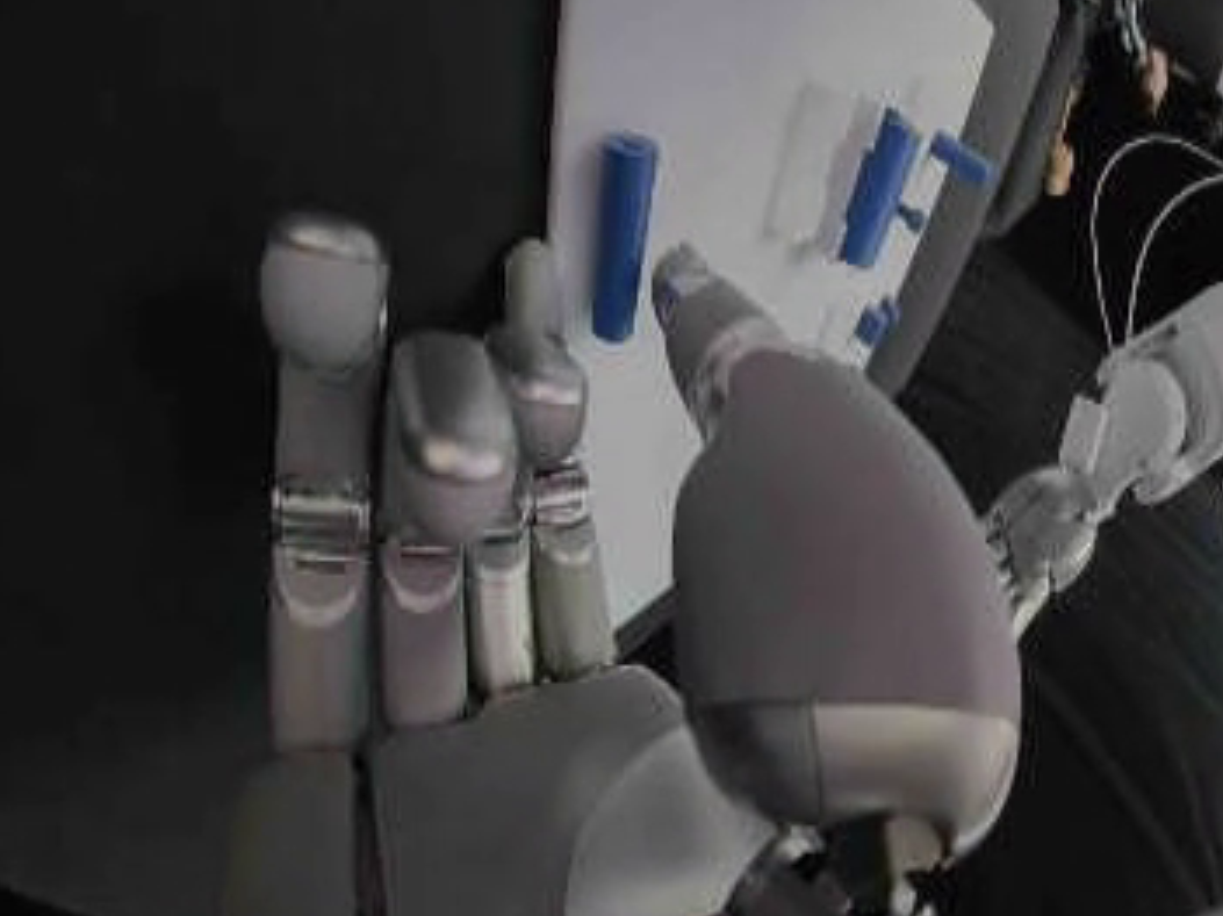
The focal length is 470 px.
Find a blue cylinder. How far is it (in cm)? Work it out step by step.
Position in the image: (883, 179)
Opposite edges: (853, 264), (902, 119)
Size in the image = √((902 - 853)² + (264 - 119)²) = 153 px
Physical size ≈ 6.0 cm
Depth = focal length × physical size / size in the image = 470 × 6.0 / 153 = 18.4 cm
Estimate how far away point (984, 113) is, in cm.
33.1
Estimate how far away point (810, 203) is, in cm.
19.7
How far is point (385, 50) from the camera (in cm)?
7.7
